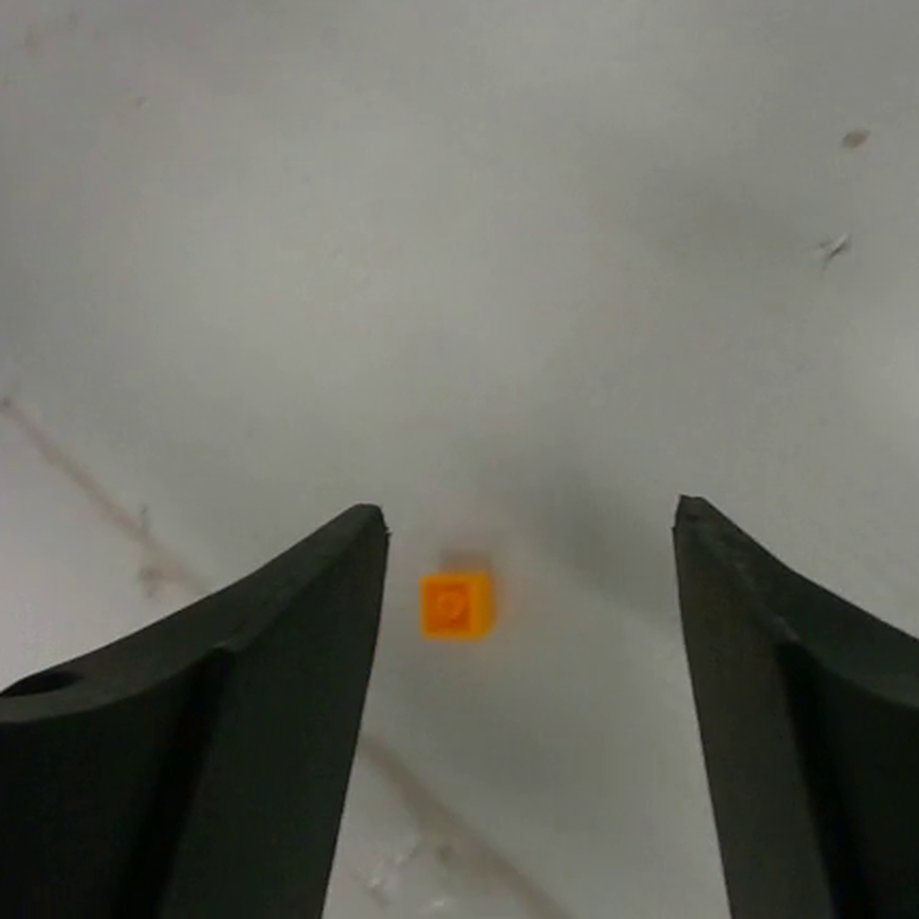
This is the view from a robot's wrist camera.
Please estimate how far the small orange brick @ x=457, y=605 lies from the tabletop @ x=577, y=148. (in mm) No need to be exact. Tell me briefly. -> About 123 mm, straight-line.
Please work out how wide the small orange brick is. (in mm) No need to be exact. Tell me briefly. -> Probably around 19 mm.
